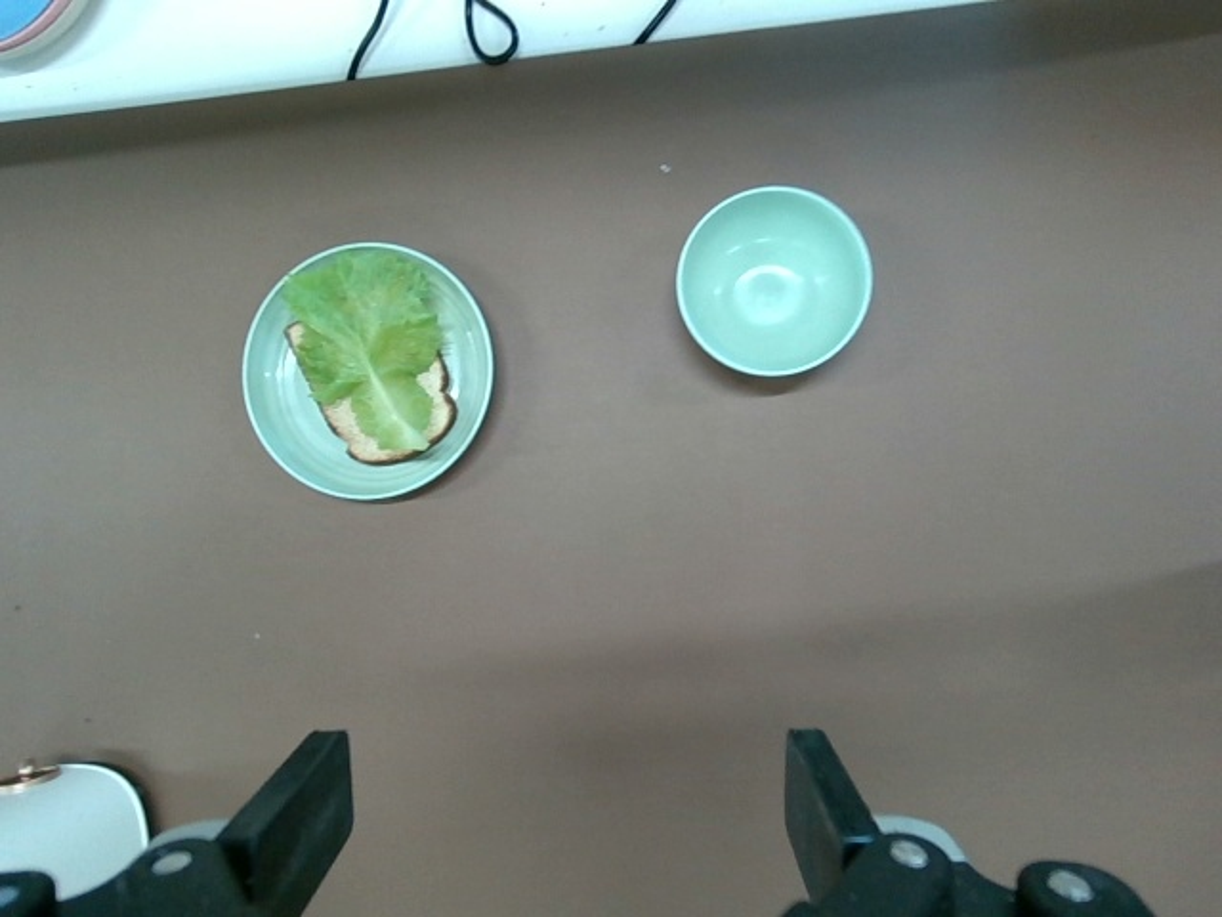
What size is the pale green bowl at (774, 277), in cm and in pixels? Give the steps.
Physical span ≈ 13.5 cm
Opposite edges: (705, 350), (843, 212)
Span in pixels = √((843 − 705)² + (350 − 212)²) = 195 px
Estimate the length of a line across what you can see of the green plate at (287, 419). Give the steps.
Physical span ≈ 19.7 cm
Opposite edges: (243, 371), (493, 371)
Span in pixels = 493 − 243 = 250 px
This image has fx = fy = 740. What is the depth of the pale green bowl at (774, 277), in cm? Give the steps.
Distance from the camera = focal length × physical span ÷ span in pixels = 740 × 13.5 ÷ 195 = 51.2 cm
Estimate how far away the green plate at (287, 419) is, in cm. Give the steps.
Distance from the camera = focal length × physical span ÷ span in pixels = 740 × 19.7 ÷ 250 = 58.3 cm
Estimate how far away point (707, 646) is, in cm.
56.5
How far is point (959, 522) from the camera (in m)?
0.553
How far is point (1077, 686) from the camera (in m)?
0.543
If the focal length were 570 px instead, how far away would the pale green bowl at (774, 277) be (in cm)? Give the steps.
Distance from the camera = focal length × physical span ÷ span in pixels = 570 × 13.5 ÷ 195 = 39.5 cm
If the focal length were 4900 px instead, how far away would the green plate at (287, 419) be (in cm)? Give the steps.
Distance from the camera = focal length × physical span ÷ span in pixels = 4900 × 19.7 ÷ 250 = 386.1 cm
